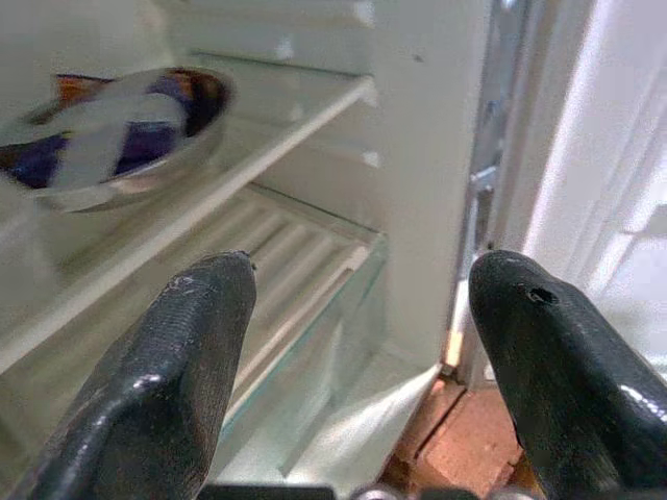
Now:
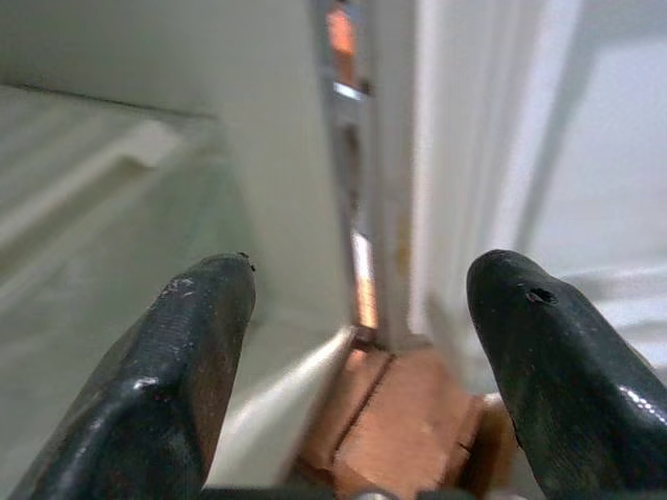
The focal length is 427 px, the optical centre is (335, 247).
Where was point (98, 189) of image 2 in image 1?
[333, 288]
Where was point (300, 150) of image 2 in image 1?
[434, 265]
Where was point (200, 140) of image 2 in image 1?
[375, 253]
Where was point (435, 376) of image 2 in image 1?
[496, 410]
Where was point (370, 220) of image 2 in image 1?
[469, 308]
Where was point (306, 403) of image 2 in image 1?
[406, 415]
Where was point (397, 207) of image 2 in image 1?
hidden
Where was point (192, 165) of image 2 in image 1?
[369, 267]
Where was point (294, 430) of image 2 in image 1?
[397, 431]
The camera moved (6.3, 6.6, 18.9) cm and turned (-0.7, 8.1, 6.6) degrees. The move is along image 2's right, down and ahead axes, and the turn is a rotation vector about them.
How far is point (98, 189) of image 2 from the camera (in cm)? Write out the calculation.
Same point in image 1: (333, 288)
Lens distortion: small
With the camera's turn undone = (333, 288) rotated by (0.7, -8.1, -6.6) degrees = (277, 287)
Parallax in x = 277 - 98 = 179 px
Pixels from centre = 277 - 335 = -58 px
Depth = (focal length · move right - pixels from centre · move ahead) / parallax = (427 · 6.3 - (-58) · 18.9) / 179 = (2690.1 - (-1096.2)) / 179 = 3786.3 / 179 = 21.2 cm
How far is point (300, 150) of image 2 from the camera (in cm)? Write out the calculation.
Same point in image 1: (434, 265)
Lens distortion: small
With the camera's turn undone = (434, 265) rotated by (0.7, -8.1, -6.6) degrees = (373, 252)
Parallax in y = 252 - 150 = 102 px
Pixels from centre = 252 - 247 = 5 px
Depth = (focal length · move down - pixels from centre · move ahead) / parallax = (427 · 6.6 - 5 · 18.9) / 102 = (2818.2 - 94.5) / 102 = 2723.7 / 102 = 26.7 cm
